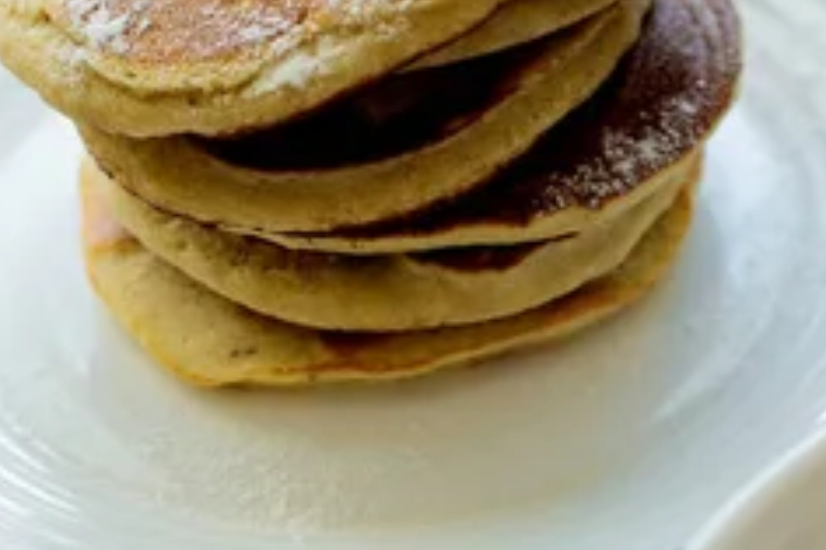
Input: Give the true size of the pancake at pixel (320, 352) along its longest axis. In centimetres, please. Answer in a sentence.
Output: The true length of the pancake at pixel (320, 352), not its pixel size, is 9.0 cm.
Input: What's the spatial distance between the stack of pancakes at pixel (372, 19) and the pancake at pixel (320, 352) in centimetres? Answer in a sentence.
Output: Taking depth into account, the stack of pancakes at pixel (372, 19) and the pancake at pixel (320, 352) are 6.6 cm apart.
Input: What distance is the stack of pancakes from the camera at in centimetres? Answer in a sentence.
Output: From where the picture was taken, the stack of pancakes is about 59.6 cm away.
